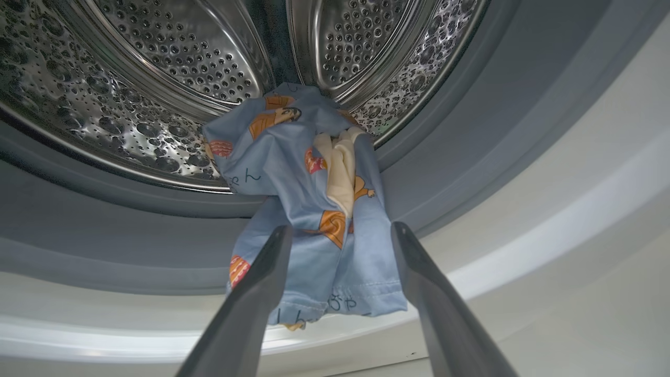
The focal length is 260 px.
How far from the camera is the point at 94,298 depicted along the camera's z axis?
15.7 centimetres

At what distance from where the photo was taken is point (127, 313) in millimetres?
167

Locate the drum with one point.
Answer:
(131, 78)

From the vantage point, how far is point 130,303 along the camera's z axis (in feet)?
0.549

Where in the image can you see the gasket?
[471,131]

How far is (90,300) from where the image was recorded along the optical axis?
6.18 inches
